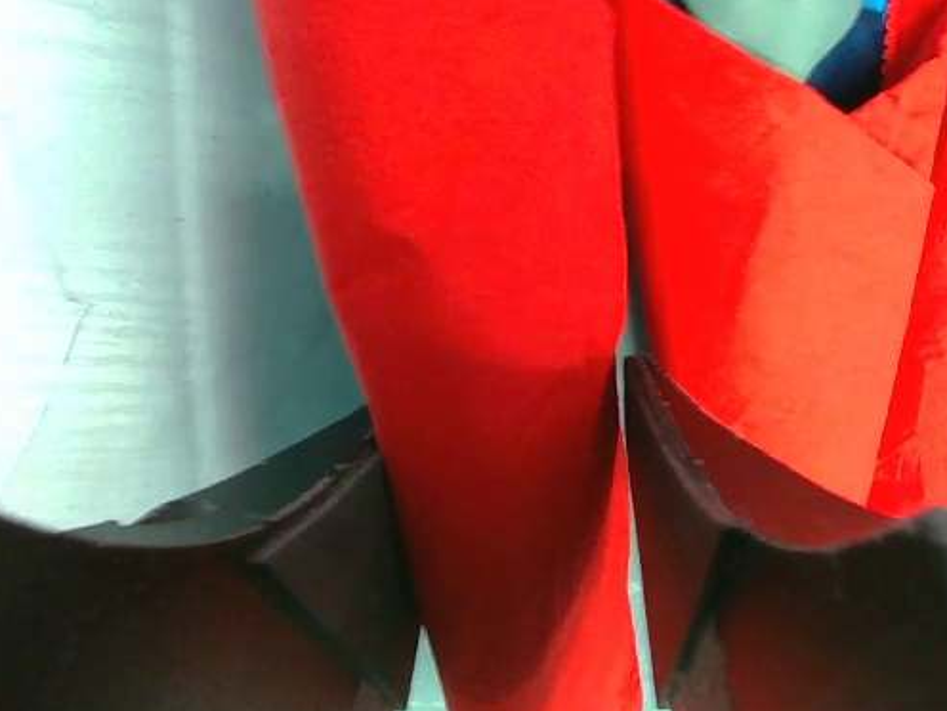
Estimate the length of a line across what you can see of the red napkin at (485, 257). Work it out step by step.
Physical size ≈ 4.2 cm
Opposite edges: (331, 294), (621, 225)
Apparent size = √((621 - 331)² + (294 - 225)²) = 298 px
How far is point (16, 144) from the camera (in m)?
0.116
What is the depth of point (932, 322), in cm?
16.4
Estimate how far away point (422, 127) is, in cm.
8.5
